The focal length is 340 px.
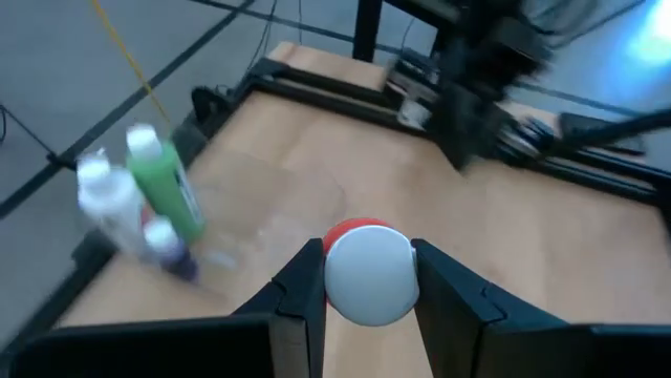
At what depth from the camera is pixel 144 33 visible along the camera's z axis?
86.44 inches

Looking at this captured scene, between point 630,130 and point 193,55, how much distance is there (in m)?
2.243

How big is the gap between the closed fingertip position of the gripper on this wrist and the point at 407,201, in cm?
40.8

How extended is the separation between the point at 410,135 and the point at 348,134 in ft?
0.355

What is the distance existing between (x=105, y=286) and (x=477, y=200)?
1.688 ft

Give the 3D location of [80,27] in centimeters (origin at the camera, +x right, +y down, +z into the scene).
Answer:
(-167.5, -106.6, 218.0)

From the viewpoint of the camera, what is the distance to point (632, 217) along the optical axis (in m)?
0.512

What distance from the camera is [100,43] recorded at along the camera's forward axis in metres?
2.094

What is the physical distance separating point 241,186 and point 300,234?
12.1 cm

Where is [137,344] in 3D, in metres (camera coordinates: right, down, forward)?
(-0.021, 0.016, 0.036)

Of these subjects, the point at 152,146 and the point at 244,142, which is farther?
the point at 244,142

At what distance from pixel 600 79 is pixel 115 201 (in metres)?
2.869

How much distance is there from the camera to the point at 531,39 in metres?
0.304

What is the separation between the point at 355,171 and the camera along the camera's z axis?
53.5 cm

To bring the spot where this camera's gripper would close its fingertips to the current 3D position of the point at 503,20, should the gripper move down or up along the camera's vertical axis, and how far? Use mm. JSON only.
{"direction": "up", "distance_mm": 188}

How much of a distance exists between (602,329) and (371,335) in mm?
384

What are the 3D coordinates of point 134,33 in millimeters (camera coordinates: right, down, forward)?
(-1324, -1035, 2187)

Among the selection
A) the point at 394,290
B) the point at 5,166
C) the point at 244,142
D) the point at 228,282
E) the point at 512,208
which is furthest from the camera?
the point at 5,166

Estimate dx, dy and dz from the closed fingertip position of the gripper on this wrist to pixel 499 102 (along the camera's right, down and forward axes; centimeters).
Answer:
(14.8, -10.7, 22.1)

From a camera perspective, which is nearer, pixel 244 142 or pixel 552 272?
pixel 552 272

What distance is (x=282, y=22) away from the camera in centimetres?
239.2

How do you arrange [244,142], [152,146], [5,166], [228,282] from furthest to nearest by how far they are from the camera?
[5,166], [244,142], [228,282], [152,146]

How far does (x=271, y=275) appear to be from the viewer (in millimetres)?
425

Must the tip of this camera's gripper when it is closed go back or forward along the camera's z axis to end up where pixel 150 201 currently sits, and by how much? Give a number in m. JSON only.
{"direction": "forward", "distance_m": 0.238}

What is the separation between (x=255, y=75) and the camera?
2.096 ft

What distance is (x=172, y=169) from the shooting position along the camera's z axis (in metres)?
0.342

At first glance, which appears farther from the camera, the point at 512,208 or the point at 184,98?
the point at 184,98
